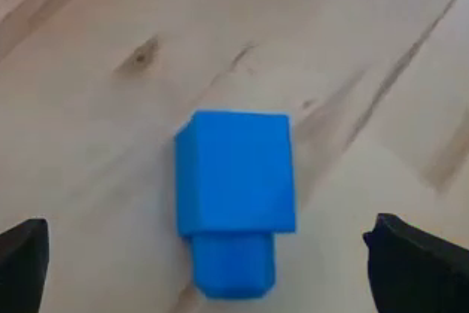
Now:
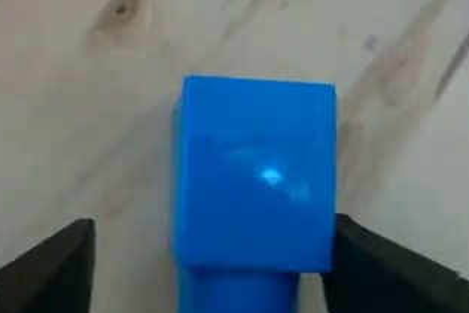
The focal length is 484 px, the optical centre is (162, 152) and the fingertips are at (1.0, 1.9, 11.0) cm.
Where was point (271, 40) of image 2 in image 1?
[243, 94]
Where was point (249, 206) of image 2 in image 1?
[239, 188]
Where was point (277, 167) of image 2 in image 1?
[253, 167]
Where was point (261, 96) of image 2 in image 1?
[243, 122]
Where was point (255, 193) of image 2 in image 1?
[242, 180]
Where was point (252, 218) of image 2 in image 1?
[238, 197]
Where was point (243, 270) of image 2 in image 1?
[235, 232]
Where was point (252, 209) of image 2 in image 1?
[240, 190]
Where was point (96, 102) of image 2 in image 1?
[118, 119]
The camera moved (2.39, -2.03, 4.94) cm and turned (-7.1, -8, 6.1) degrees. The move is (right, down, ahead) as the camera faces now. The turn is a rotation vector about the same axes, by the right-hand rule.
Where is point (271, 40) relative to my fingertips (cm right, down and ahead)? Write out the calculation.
Match in image 1: (243, 94)
Lens distortion: small
With the camera's turn undone = (243, 94) rotated by (7.1, 8, -6.1) degrees = (307, 16)
Shift in x = 307 - 271 = 36 px
Pixels from centre = 307 - 162 = 145 px
Depth = (focal length * move right - pixels from centre * move ahead) / shift = (484 * 2.39 - 145 * 4.94) / 36 = (1156.76 - 716.3) / 36 = 440.46 / 36 = 12.2 cm
Right of the camera = (x - centre x) * depth / focal length = (271 - 162) * 12.2 / 484 = 2.7 cm
Down from the camera = (y - centre y) * depth / focal length = (40 - 152) * 12.2 / 484 = -2.8 cm
From the fingertips = (right, down, depth) - fingertips = (2.7, -2.8, 12.2) - (1.0, 1.9, 11.0) = (1.7, -4.7, 1.2) cm
Would the fingertips close on that exact spot? no
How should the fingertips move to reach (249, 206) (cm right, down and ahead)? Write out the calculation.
Match in image 1: (239, 188)
Lens distortion: small
With the camera's turn undone = (239, 188) rotated by (7.1, 8, -6.1) degrees = (311, 116)
Shift in y = 116 - 206 = -90 px
Pixels from centre = 116 - 152 = -36 px
Depth = (focal length * move down - pixels from centre * move ahead) / shift = (484 * (-2.03) - (-36) * 4.94) / (-90) = (-982.52 - (-177.84)) / (-90) = -804.68 / (-90) = 8.9 cm
Right of the camera = (x - centre x) * depth / focal length = (249 - 162) * 8.9 / 484 = 1.6 cm
Down from the camera = (y - centre y) * depth / focal length = (206 - 152) * 8.9 / 484 = 1.0 cm
From the fingertips = (right, down, depth) - fingertips = (1.6, 1.0, 8.9) - (1.0, 1.9, 11.0) = (0.6, -0.9, -2.1) cm
Would the fingertips close on that exact spot? maybe
